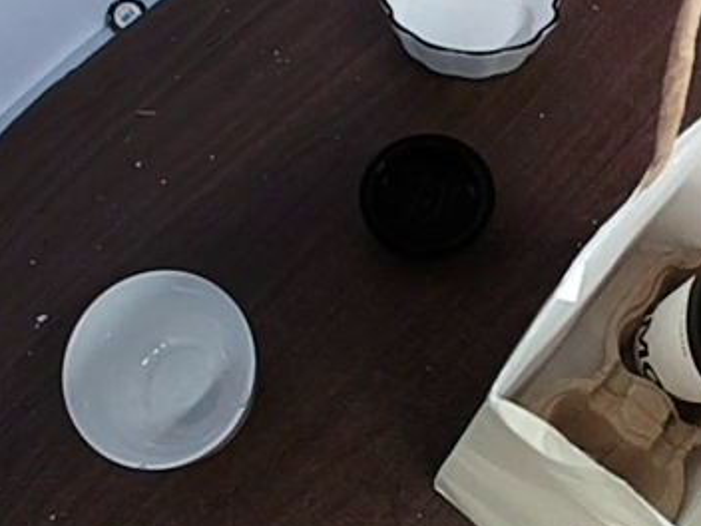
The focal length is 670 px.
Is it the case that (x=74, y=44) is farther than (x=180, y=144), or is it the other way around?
(x=74, y=44)

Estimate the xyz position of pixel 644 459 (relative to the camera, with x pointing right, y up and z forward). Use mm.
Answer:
(162, -110, 337)

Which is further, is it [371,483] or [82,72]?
[82,72]

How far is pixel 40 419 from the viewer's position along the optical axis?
42.1 centimetres

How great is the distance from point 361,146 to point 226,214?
109mm

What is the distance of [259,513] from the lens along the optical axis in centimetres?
38.6

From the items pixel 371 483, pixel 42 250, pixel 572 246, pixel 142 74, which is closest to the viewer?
pixel 371 483

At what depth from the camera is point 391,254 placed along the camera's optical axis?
17.59 inches

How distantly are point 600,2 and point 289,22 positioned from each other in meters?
0.270

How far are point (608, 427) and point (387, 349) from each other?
0.476ft

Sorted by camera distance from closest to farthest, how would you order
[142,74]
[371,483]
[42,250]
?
[371,483]
[42,250]
[142,74]

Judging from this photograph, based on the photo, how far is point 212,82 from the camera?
20.51 inches

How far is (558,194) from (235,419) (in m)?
0.266

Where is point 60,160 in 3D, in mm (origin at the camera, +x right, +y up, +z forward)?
(-236, 81, 506)

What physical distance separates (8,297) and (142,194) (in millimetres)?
130

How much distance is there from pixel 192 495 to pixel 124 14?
0.435 m

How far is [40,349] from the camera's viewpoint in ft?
1.449

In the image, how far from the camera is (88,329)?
1.245 feet

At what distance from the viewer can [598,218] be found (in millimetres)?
443

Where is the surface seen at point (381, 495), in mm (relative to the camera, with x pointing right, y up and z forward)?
(18, -138, 384)

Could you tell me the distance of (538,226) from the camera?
44.4 cm

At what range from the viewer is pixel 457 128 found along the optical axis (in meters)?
0.481

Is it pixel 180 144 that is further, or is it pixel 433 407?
pixel 180 144
